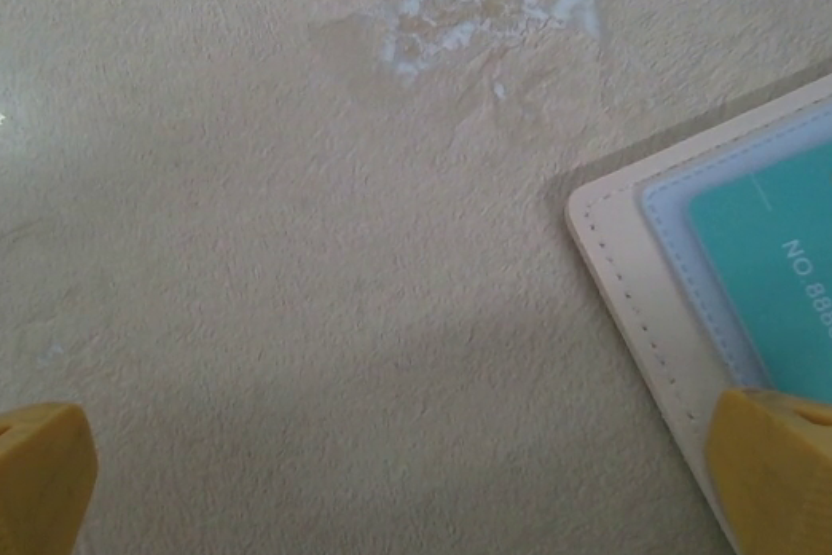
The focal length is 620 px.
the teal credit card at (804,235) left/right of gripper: Right
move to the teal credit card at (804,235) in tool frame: Right: 2.5 inches; up: 0.9 inches; forward: 0.6 inches
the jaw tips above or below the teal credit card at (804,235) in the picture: Below
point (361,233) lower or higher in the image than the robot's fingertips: Higher
